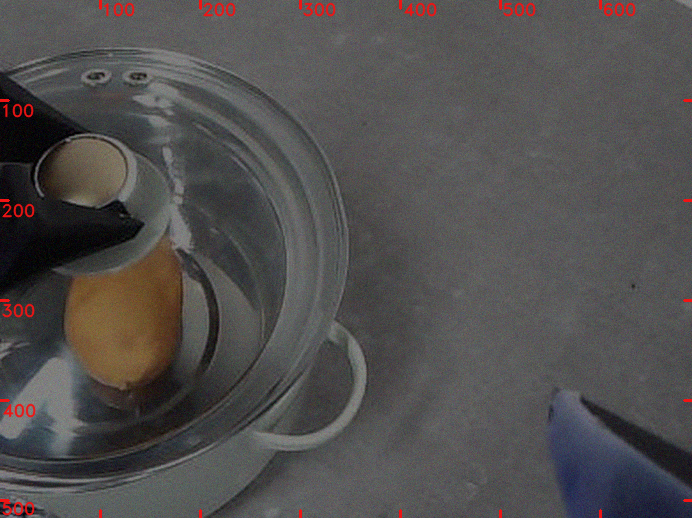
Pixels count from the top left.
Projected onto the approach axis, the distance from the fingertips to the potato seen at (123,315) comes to 0.256 m.
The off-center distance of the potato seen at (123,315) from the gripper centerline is 0.077 m left.
